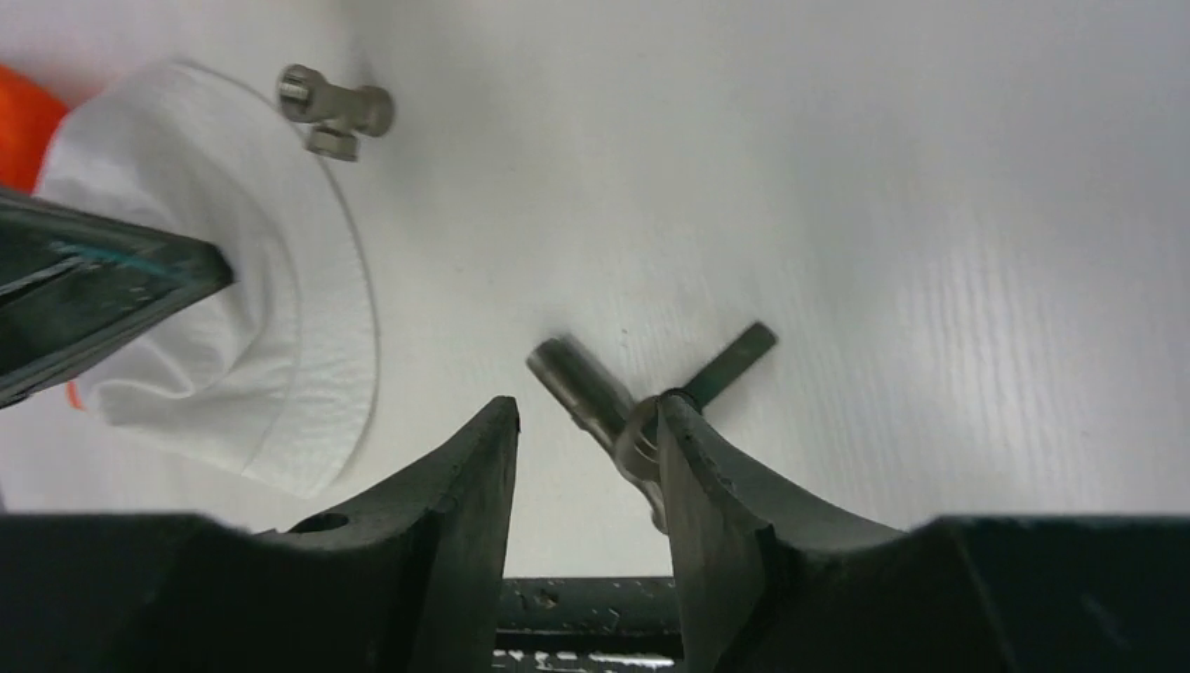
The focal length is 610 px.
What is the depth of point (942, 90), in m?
0.215
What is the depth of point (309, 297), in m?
0.362
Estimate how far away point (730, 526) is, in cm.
7.2
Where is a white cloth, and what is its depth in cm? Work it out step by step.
Location: (242, 386)
Edge pixels: (166, 64), (252, 477)
Size in the image = √((252 − 166)² + (477 − 64)²) = 422 px
Real size ≈ 26.3 cm
Distance = focal length × real size / size in the image = 610 × 26.3 / 422 = 38.0 cm
